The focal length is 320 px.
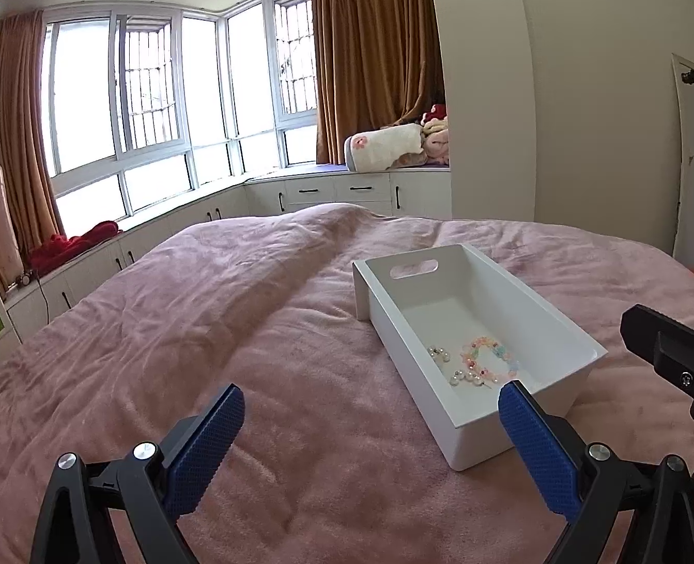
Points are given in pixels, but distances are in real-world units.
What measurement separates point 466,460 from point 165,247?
113.4 centimetres

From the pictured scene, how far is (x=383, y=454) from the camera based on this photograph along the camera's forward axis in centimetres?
27.5

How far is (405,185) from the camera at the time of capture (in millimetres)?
1681

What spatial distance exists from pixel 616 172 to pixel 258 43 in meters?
2.874

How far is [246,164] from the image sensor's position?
110.69 inches

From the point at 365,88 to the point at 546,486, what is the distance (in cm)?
240.0

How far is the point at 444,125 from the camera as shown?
152.4cm

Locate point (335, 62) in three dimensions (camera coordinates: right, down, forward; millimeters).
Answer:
(-111, -1543, 1847)

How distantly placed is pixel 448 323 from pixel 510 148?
1040mm

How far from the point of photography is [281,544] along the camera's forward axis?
7.85 inches

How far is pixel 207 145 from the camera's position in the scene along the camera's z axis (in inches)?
96.69

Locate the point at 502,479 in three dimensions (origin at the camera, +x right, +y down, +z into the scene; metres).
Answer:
(0.142, 0.184, 0.227)

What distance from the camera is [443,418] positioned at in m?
0.245

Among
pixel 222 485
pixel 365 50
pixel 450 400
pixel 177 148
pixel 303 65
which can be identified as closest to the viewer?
pixel 450 400

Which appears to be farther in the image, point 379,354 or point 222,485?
point 379,354

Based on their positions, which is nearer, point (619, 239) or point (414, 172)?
point (619, 239)

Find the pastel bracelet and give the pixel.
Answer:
(490, 354)

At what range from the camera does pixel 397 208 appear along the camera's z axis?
1770 mm
